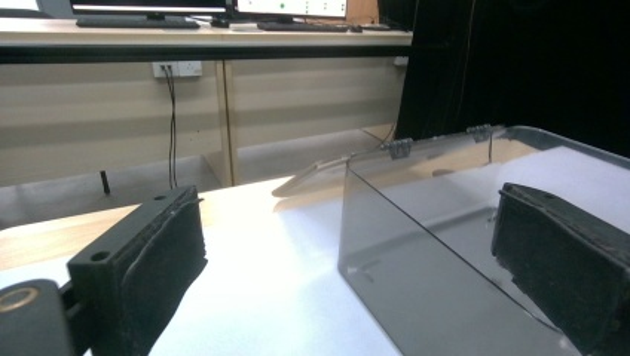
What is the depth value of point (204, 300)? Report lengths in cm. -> roughly 23.7 centimeters
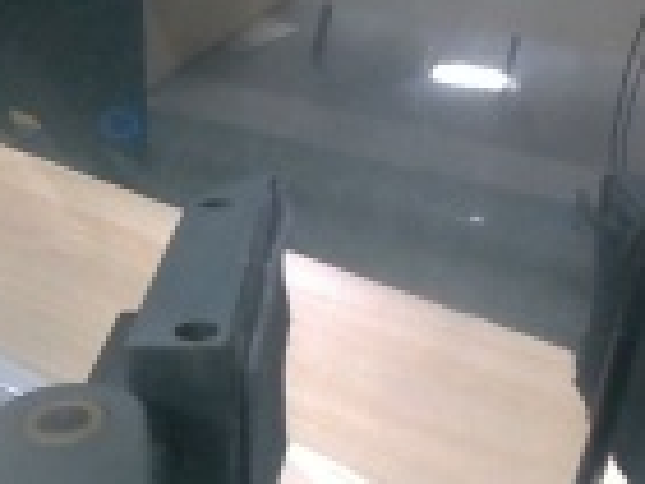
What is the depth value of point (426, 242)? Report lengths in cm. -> roughly 13.0 centimeters
